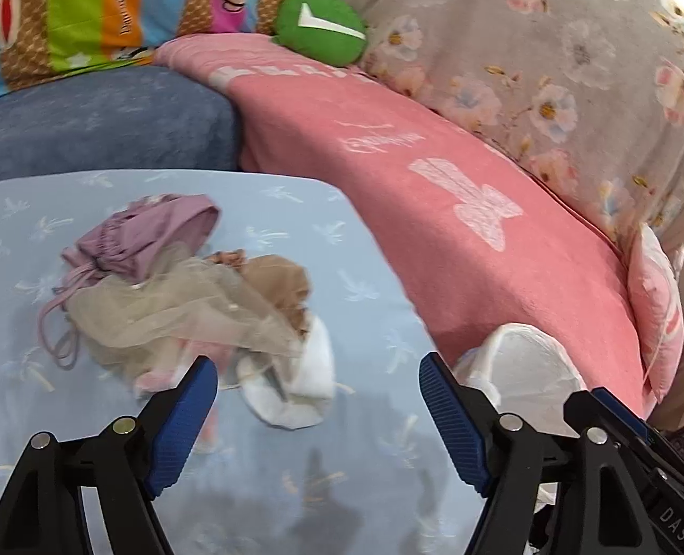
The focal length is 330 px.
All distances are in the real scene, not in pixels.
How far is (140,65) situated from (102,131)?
450 mm

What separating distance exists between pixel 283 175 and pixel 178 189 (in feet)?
0.914

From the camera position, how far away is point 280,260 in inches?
9.68

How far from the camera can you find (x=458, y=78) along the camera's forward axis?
0.878 meters

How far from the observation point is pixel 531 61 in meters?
0.696

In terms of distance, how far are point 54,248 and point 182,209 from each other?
17.3cm

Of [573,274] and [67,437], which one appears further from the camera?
[573,274]

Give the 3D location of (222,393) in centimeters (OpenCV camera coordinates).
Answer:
(-9.0, 8.9, 22.7)

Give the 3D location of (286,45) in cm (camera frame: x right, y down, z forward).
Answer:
(-18.3, -82.9, 94.0)

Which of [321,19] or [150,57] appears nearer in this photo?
[150,57]

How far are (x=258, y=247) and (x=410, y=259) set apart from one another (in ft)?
0.833

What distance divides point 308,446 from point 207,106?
664mm

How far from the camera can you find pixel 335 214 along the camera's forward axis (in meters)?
0.439

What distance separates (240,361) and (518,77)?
1.052 meters

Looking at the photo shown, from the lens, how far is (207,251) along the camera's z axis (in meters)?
0.310

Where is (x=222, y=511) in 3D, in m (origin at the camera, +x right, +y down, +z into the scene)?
(-0.076, 0.158, 0.166)

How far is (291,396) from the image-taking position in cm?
22.4

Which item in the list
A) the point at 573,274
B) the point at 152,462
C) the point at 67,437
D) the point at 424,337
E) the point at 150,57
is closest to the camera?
the point at 152,462

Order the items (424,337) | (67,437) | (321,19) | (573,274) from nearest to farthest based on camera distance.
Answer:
1. (67,437)
2. (424,337)
3. (573,274)
4. (321,19)

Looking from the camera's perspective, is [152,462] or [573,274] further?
[573,274]

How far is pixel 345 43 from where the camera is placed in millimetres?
961

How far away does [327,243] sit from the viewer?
39.1 centimetres

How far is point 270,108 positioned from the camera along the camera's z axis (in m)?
0.566
